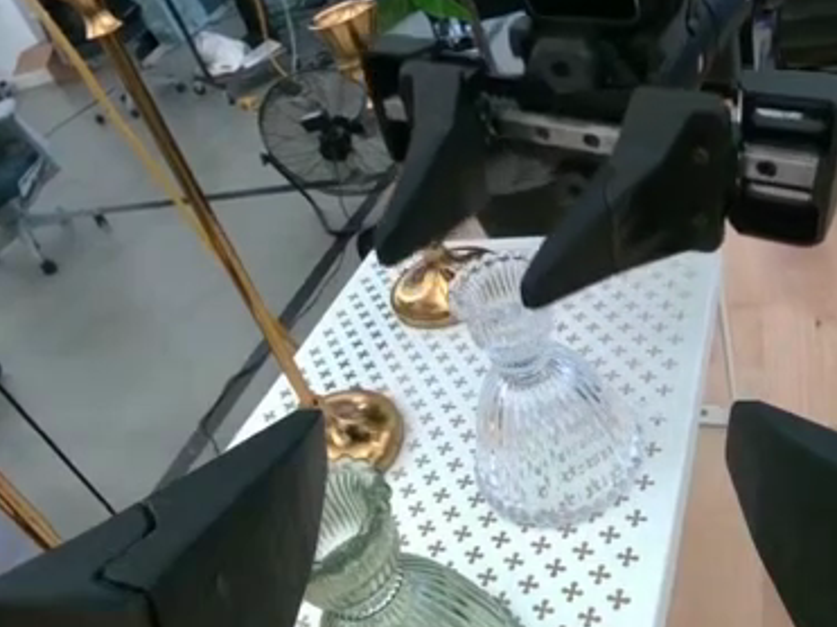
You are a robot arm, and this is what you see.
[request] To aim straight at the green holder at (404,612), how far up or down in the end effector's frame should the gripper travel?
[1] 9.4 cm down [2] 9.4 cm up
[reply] 1
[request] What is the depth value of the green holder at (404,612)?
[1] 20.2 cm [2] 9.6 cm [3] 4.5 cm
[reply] 1
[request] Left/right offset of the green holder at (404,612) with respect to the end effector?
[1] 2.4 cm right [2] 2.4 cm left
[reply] 2
